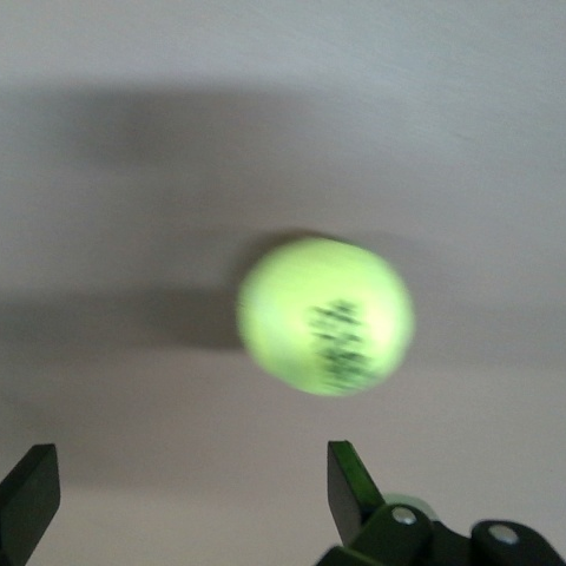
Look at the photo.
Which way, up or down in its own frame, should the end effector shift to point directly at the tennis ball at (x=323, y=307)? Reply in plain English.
To aim directly at the tennis ball at (x=323, y=307), the end effector must shift, in its own frame, up.
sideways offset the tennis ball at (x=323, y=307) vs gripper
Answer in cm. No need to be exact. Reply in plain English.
In the left-right direction, the tennis ball at (x=323, y=307) is displaced from the claw by 5 cm right.
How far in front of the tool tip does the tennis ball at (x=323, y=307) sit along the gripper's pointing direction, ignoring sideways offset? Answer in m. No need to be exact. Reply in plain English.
The approach-axis offset between the TCP and the tennis ball at (x=323, y=307) is 0.02 m.
